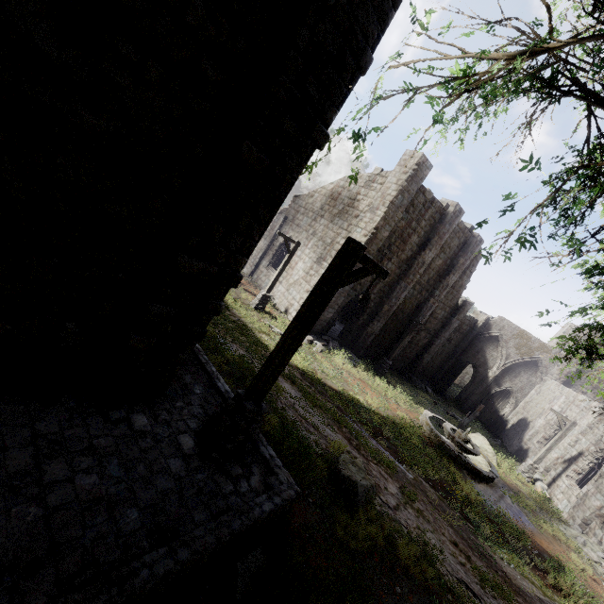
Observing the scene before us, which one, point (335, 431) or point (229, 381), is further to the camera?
point (335, 431)

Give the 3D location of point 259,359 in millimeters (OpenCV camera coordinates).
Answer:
(-1717, 2284, 12078)

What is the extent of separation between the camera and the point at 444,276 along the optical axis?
23.2 m

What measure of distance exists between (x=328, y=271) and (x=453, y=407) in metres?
29.6

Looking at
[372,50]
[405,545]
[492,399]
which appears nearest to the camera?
[372,50]

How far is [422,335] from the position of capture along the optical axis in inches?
1037

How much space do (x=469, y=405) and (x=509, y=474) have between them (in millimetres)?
13677

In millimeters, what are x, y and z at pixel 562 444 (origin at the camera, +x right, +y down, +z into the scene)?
(17659, 9612, 20438)

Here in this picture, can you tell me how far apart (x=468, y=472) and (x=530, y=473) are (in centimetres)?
886

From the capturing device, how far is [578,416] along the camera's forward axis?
2144cm

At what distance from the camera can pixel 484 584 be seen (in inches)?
310

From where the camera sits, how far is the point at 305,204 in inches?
933

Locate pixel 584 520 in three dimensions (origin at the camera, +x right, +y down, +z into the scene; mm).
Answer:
(14449, 11168, 15438)

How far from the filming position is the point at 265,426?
28.0ft

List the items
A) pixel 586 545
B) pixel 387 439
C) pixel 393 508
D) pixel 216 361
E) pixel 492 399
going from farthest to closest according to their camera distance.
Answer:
1. pixel 492 399
2. pixel 586 545
3. pixel 387 439
4. pixel 216 361
5. pixel 393 508

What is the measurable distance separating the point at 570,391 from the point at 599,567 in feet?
50.0

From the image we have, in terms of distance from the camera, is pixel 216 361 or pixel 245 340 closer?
pixel 216 361

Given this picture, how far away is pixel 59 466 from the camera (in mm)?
4176

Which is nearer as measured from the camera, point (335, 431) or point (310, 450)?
point (310, 450)

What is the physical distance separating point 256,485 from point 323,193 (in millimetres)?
20366

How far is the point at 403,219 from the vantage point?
18578mm

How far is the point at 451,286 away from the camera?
2467cm

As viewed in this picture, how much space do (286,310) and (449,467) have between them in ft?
41.9
